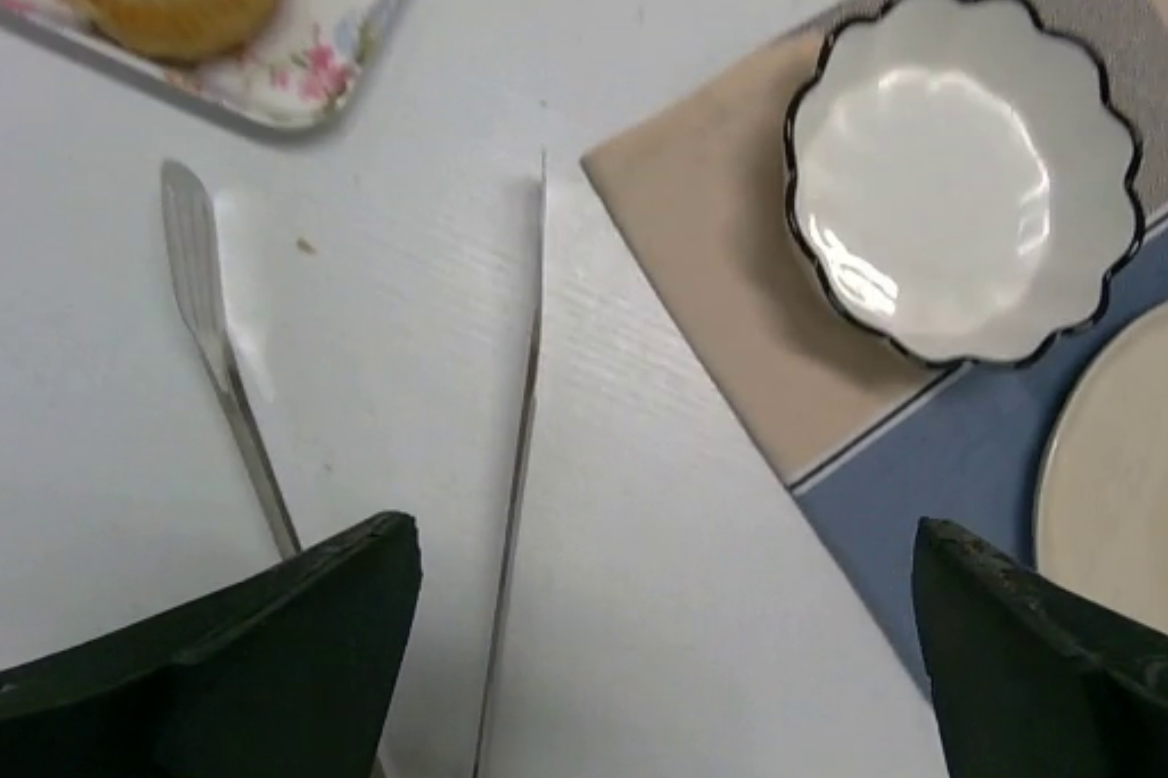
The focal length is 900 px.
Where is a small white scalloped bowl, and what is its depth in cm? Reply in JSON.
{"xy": [966, 212], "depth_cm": 35.6}
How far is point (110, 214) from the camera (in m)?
0.304
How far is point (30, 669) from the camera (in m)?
0.085
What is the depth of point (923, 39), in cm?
33.7
